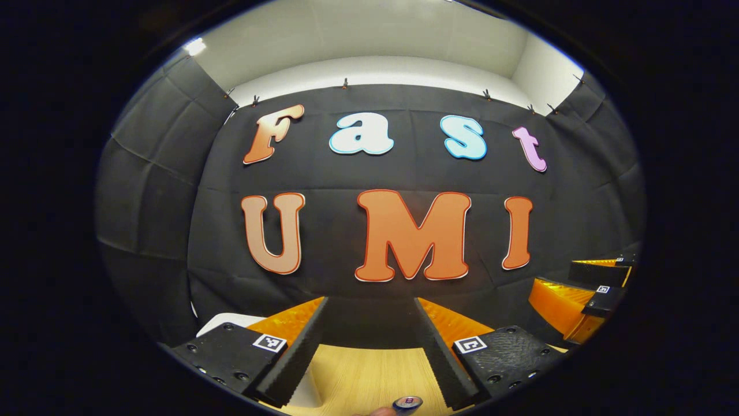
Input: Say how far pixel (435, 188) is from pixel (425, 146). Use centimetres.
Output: 20.3 centimetres
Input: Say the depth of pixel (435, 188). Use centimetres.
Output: It's 61.0 centimetres away.
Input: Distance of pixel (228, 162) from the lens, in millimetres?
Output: 730 millimetres from the camera.
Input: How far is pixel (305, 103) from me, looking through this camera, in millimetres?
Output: I'd say 812 millimetres.
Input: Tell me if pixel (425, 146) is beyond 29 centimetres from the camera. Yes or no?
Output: Yes
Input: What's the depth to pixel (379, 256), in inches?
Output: I'd say 22.9 inches.
